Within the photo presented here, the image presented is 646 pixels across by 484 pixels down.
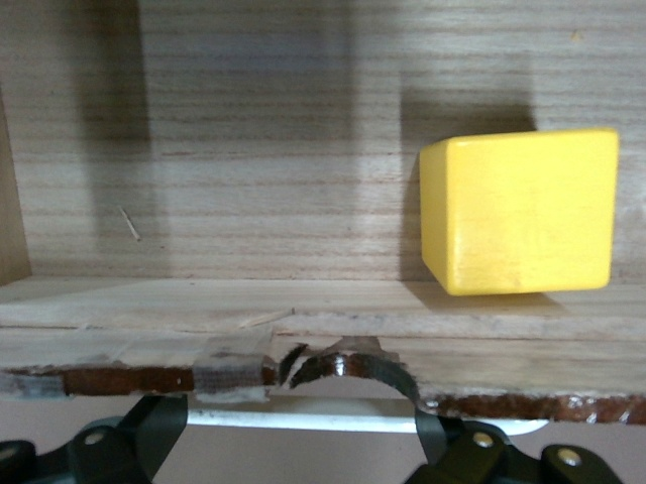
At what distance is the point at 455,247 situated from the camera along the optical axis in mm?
120

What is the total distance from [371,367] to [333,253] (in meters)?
0.061

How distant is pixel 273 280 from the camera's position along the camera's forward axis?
0.177 metres

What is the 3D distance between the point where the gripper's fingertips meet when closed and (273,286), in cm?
4.7

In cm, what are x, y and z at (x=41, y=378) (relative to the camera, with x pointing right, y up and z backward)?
(-8.7, -4.1, -11.9)

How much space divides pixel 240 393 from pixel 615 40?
0.618 feet

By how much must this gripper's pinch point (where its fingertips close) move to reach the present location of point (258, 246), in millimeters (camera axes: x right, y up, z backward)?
(-20, 62, -10)

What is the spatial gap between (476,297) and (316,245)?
0.227 feet

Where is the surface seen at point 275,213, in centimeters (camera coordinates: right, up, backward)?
(-2.2, 1.4, -17.1)

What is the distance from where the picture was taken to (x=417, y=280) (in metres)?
0.171

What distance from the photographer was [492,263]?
0.391ft

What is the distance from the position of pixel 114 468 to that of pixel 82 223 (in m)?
0.125

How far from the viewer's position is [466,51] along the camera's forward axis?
0.154 meters

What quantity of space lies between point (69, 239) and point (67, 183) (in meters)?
0.026

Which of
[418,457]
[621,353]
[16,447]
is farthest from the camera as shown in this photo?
[418,457]

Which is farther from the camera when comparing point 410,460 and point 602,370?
point 410,460

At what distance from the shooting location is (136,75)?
0.164 metres

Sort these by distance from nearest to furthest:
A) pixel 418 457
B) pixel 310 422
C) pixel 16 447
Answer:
pixel 16 447 → pixel 310 422 → pixel 418 457

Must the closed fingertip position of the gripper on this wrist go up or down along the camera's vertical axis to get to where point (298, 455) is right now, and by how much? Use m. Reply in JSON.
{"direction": "down", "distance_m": 0.113}

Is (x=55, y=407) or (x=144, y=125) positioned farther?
(x=55, y=407)

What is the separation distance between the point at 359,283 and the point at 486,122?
8.5 centimetres

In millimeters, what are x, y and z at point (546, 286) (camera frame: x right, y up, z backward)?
(68, -13, -120)

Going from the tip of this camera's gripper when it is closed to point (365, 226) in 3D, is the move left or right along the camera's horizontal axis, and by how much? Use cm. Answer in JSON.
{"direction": "right", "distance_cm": 2.8}

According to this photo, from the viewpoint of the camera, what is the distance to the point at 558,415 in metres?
0.106

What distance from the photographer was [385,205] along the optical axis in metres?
0.167

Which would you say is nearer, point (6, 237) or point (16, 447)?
point (16, 447)

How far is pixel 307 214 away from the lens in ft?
0.560
